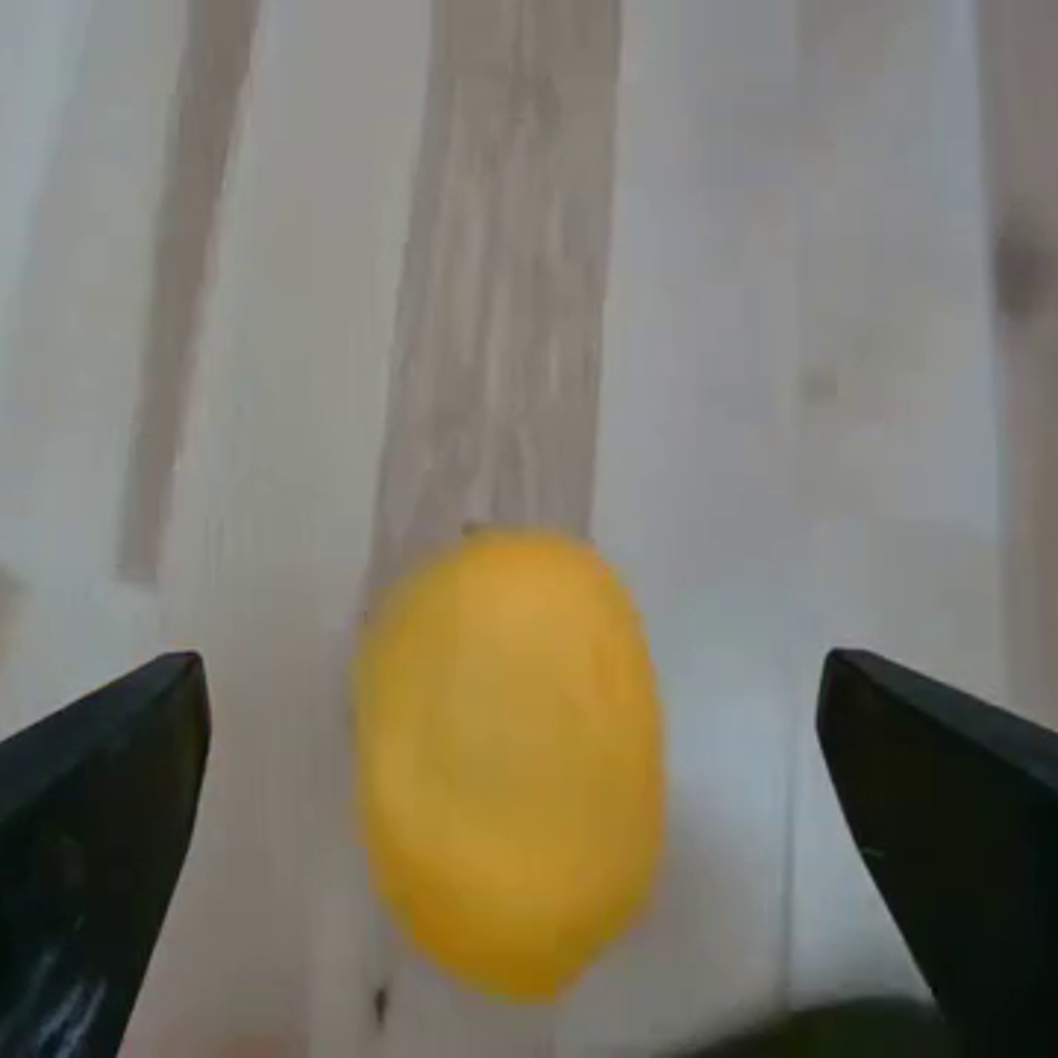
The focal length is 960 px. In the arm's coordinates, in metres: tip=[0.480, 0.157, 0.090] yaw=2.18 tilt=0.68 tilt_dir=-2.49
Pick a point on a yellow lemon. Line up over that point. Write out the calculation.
Yellow lemon: pixel (512, 759)
Spot straight below the gripper: (504, 734)
Offset right in the image ~ 0.001 m
Offset up in the image ~ -0.004 m
Image right, in the arm's axes = (cos(yaw), sin(yaw)) = (cos(2.18), sin(2.18)) = (-0.572, 0.820)
Image up, in the arm's axes = (-sin(yaw), cos(yaw)) = (-0.820, -0.572)
Move = offset right * image right + offset up * image up = 0.001 * (-0.572, 0.820) + (-0.004) * (-0.820, -0.572) = (0.003, 0.003) m
Target = tip + move = (0.480, 0.157) + (0.003, 0.003) = (0.483, 0.160) m
Distance to move = sqrt(0.003**2 + 0.003**2) = 0.004 m
Lined up already (within 0.02 m)? 0.004 < 0.02, so yes
